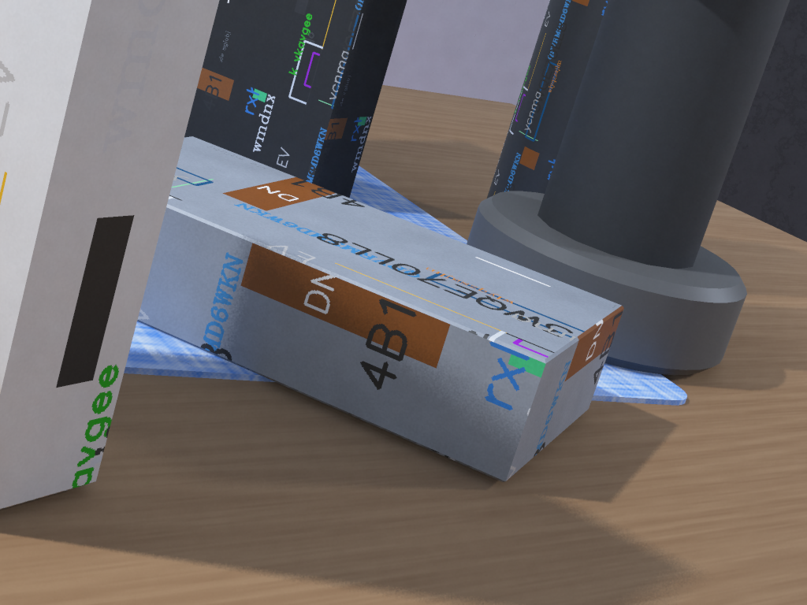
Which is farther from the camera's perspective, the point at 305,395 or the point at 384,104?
the point at 384,104

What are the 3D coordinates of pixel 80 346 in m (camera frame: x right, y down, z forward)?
(-0.069, 0.009, 0.332)

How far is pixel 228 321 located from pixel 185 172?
0.066 meters

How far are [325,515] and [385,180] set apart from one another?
38.5 centimetres

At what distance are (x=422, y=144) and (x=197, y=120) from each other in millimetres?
220

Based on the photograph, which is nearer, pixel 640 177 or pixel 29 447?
pixel 29 447

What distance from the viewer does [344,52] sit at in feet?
2.058

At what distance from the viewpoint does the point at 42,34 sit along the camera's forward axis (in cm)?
30.1

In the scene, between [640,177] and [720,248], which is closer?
[640,177]

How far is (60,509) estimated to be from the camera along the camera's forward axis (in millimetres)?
345

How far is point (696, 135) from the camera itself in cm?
55.9

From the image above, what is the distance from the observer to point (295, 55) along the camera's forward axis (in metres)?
0.638

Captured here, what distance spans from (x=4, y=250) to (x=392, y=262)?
171 mm

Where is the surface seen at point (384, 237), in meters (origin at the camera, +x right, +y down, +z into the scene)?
(-0.006, -0.020, 0.490)

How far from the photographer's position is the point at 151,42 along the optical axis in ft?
1.025

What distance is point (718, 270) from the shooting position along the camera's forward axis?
59.8 centimetres

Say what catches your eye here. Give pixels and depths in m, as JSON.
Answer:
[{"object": "box", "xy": [373, 312], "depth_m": 0.434}]

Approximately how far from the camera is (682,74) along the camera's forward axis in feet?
1.808
